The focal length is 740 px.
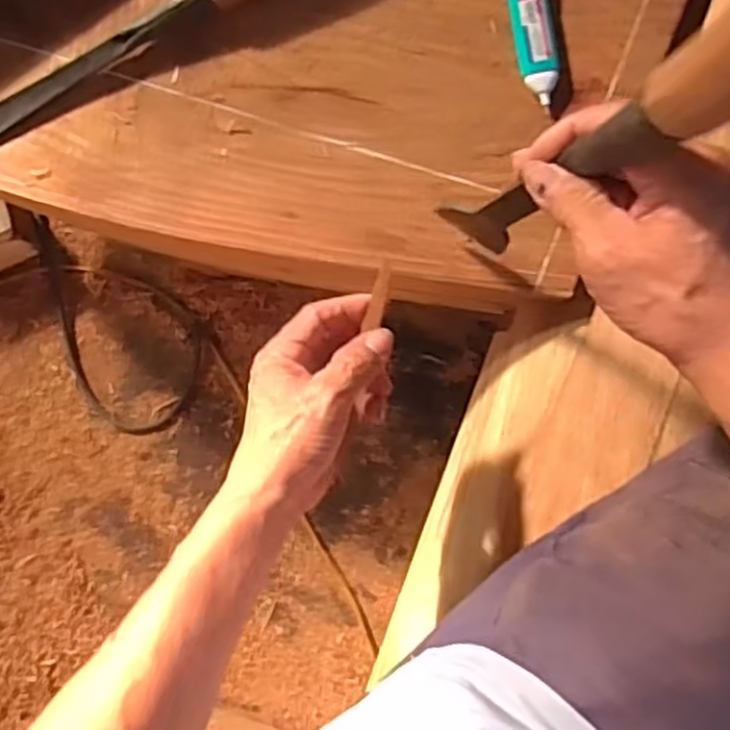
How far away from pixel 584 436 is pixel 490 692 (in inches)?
8.24

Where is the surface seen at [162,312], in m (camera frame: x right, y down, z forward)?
(-0.245, -0.064, 0.872)

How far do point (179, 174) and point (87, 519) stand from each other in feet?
1.731

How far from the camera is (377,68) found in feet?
1.722

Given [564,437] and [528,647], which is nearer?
[528,647]

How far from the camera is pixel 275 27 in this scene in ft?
1.712

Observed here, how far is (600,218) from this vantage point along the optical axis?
33.5cm

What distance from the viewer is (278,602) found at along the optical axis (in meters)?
0.870

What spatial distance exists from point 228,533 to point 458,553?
22.4 cm

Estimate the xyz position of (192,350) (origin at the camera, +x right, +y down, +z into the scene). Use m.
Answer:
(-0.209, -0.018, 0.879)

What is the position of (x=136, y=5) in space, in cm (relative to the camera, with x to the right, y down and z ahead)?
(-16.9, -26.5, 52.2)

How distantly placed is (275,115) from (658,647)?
1.309ft

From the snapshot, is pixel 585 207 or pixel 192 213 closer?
pixel 585 207

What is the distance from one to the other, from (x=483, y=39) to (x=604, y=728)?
0.422m

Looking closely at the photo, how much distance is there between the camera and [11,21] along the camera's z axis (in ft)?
1.751

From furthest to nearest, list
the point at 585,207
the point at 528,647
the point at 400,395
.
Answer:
the point at 400,395 > the point at 528,647 > the point at 585,207

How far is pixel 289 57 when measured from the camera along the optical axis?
1.719 ft

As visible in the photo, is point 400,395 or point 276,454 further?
point 400,395

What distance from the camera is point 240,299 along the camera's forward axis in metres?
0.868

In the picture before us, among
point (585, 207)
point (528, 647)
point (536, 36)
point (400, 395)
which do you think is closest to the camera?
point (585, 207)

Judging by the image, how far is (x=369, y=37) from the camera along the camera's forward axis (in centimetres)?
52.4

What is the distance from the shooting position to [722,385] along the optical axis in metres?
0.316

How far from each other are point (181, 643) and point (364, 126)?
14.04 inches
